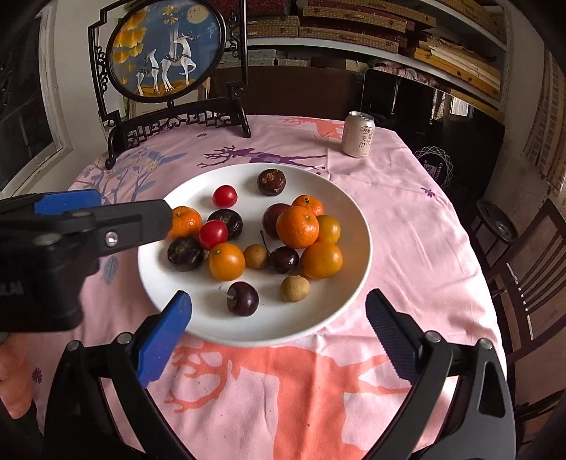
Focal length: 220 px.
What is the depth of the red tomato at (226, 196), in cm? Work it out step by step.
True span: about 3.2 cm
Edges: (212, 196), (237, 196)
Span in pixels = 237 - 212 = 25 px
Distance = focal length * true span / span in pixels = 220 * 3.2 / 25 = 28.2 cm
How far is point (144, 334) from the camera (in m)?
0.068
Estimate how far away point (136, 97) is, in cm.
37.5
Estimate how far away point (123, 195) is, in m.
0.324
